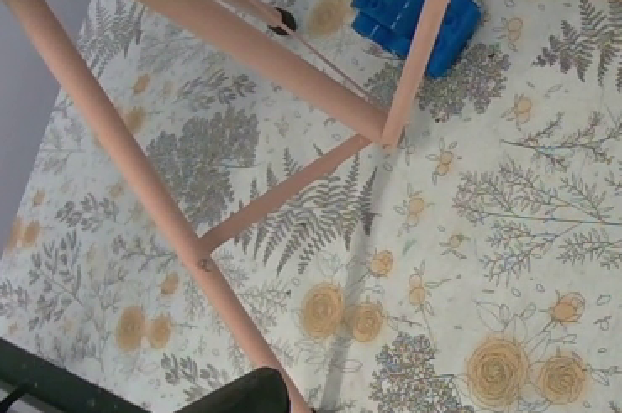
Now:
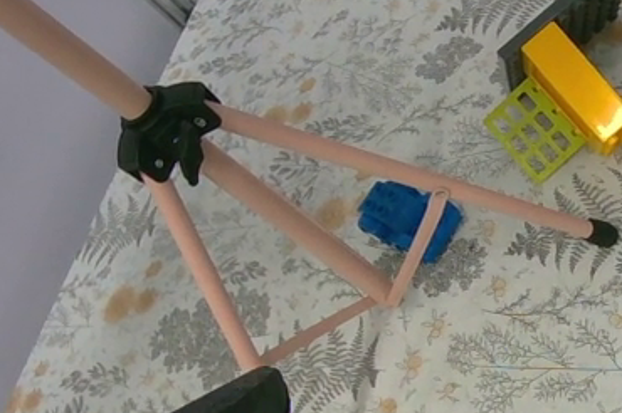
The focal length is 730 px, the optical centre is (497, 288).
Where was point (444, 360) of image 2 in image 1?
[451, 204]
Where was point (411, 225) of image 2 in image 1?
[410, 28]
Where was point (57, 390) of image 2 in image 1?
[53, 222]
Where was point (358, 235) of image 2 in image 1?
[357, 41]
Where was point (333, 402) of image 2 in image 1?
[323, 250]
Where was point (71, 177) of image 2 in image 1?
out of view
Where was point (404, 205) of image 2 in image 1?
out of view
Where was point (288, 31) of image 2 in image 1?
out of view
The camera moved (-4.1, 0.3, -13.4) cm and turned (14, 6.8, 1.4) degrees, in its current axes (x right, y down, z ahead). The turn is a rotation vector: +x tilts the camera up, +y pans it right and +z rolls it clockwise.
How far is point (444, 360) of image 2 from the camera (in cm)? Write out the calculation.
In image 1: (451, 204)
Lens distortion: small
Without the rotation = (451, 204) rotated by (-14, -6.8, -1.4) degrees = (362, 386)
Parallax in x = 362 - 444 = -82 px
Pixels from centre = 362 - 497 = -135 px
Depth = (focal length · move right - pixels from centre · move ahead) / parallax = (730 · (-4.1) - (-135) · (-13.4)) / (-82) = (-2993 - 1809) / (-82) = -4802 / (-82) = 58.6 cm
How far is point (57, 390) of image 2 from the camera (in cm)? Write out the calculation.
In image 1: (53, 222)
Lens distortion: small
Without the rotation = (53, 222) rotated by (-14, -6.8, -1.4) degrees = (-81, 417)
Parallax in x = -81 - 57 = -138 px
Pixels from centre = -81 - 497 = -578 px
Depth = (focal length · move right - pixels from centre · move ahead) / parallax = (730 · (-4.1) - (-578) · (-13.4)) / (-138) = (-2993 - 7745.2) / (-138) = -10738.2 / (-138) = 77.8 cm
